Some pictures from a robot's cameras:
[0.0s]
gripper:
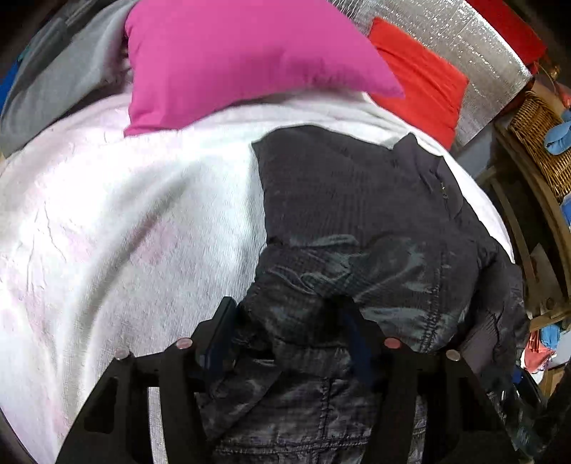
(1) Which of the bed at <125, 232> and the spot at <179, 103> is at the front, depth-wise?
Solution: The bed at <125, 232>
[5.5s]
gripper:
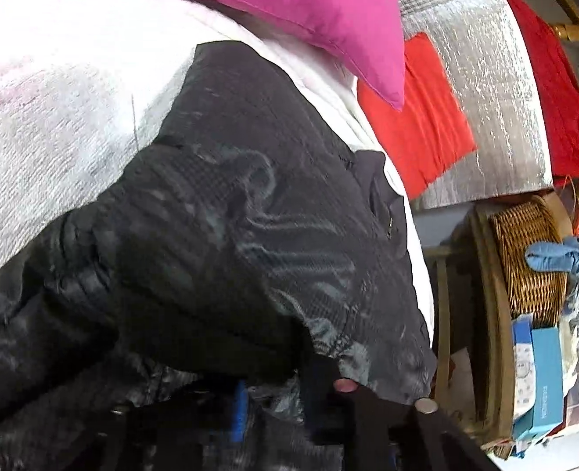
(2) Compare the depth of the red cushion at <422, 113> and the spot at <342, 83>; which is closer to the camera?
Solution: The spot at <342, 83>
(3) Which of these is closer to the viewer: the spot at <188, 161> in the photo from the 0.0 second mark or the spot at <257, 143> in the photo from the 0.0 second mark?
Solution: The spot at <188, 161> in the photo from the 0.0 second mark
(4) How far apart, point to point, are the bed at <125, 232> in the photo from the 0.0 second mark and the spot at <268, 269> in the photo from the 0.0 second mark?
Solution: 112 mm
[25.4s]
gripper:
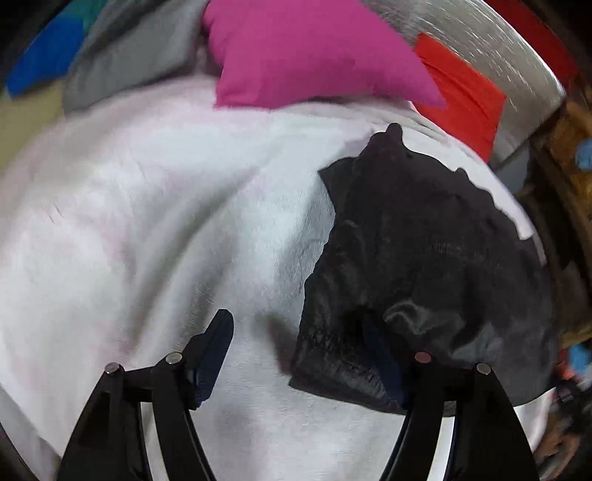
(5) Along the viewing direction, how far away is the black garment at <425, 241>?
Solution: 141 mm
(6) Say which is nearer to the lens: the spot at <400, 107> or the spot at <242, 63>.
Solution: The spot at <242, 63>
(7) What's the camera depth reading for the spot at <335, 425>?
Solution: 113 mm
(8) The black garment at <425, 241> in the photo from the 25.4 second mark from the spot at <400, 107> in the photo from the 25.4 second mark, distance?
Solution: 352 mm
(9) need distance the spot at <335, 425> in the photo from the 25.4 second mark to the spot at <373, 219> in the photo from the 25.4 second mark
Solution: 139 mm
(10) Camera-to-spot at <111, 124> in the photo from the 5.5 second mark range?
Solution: 95 mm
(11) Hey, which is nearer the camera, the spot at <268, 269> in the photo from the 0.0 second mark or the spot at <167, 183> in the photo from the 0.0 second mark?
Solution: The spot at <268, 269> in the photo from the 0.0 second mark
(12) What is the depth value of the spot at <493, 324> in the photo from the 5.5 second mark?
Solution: 538 mm
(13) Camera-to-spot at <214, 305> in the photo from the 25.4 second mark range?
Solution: 128 mm
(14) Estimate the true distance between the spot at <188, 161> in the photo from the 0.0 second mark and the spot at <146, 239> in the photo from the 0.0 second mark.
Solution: 81 mm
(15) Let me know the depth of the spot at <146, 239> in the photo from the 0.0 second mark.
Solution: 134 mm
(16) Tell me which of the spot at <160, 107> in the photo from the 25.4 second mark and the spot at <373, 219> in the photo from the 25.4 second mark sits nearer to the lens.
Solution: The spot at <373, 219> in the photo from the 25.4 second mark
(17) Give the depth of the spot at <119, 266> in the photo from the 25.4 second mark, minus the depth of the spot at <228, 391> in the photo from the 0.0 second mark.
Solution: 24 mm
